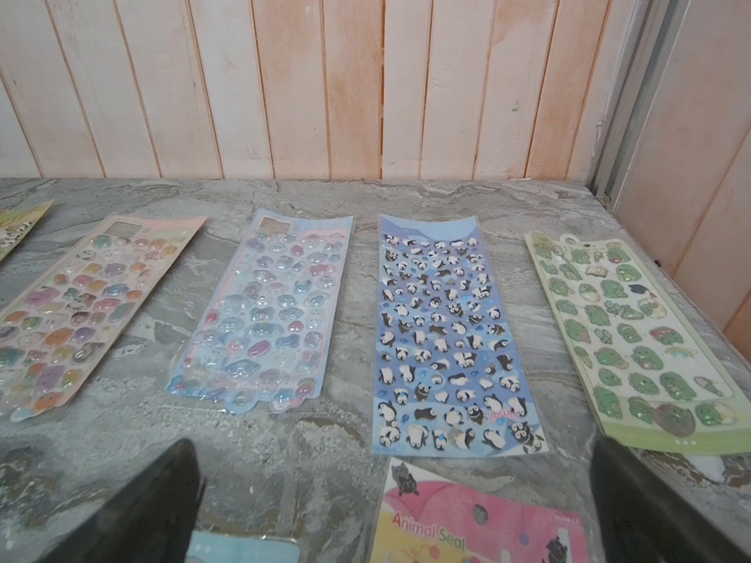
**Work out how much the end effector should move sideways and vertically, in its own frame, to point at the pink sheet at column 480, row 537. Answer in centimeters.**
right: 3.8 centimeters / down: 11.2 centimeters

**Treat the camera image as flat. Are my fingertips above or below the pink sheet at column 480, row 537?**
above

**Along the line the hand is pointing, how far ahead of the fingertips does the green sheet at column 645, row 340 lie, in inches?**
6.2 inches

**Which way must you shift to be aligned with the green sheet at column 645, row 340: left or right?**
right

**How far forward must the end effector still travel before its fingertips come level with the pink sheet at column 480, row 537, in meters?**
0.045 meters

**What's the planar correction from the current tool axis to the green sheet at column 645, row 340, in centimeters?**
right: 17.4 centimeters / down: 9.8 centimeters

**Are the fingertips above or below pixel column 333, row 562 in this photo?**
above

